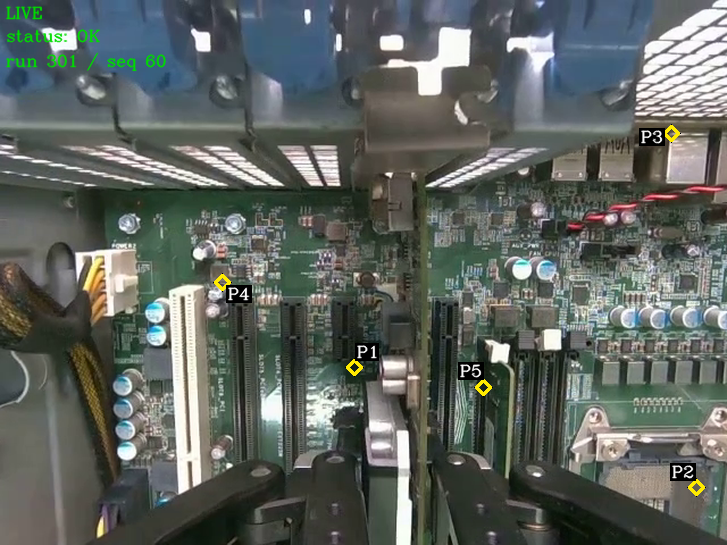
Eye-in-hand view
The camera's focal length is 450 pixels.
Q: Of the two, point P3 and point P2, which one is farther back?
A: point P2
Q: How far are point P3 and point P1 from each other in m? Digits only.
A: 0.143
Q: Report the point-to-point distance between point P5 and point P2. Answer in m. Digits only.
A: 0.109
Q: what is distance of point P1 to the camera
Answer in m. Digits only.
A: 0.184
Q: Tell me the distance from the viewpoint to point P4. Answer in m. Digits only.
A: 0.179
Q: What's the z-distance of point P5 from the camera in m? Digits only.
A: 0.181
